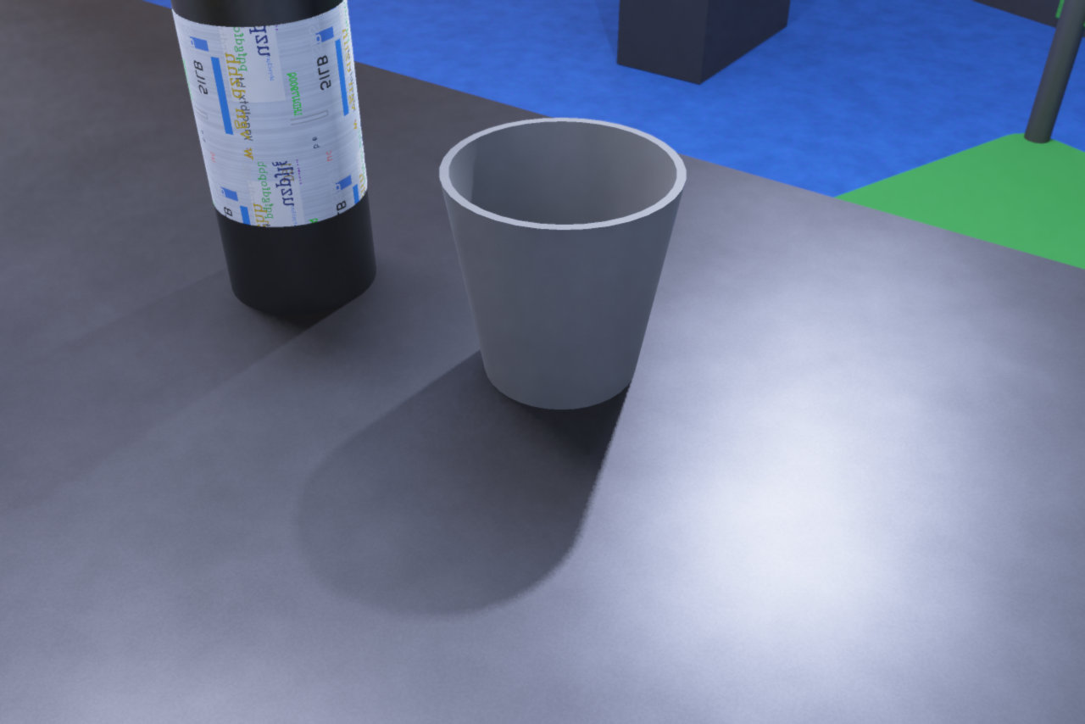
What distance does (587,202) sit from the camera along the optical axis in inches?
15.04

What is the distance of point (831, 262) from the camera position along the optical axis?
0.444 metres

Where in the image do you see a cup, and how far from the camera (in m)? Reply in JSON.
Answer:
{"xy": [561, 278], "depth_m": 0.321}

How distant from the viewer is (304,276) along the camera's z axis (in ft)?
1.319

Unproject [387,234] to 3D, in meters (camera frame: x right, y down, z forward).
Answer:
(-0.069, -0.057, 0.463)

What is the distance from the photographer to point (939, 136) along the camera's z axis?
227.1 cm

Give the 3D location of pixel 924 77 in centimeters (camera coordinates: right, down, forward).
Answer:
(93.7, -69.8, 254.4)

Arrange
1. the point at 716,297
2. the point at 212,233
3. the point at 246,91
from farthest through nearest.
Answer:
the point at 212,233
the point at 716,297
the point at 246,91

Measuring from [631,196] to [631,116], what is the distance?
2.055 metres

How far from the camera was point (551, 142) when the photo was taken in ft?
1.224

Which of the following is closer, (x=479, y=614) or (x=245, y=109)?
(x=479, y=614)

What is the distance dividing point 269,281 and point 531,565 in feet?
0.551

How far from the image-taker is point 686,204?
0.485 meters

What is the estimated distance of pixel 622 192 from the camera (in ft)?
1.225

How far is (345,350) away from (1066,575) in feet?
0.833

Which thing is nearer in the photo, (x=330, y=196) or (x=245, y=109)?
(x=245, y=109)

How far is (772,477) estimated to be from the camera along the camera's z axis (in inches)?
13.26

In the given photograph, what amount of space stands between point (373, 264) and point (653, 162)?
0.133 m
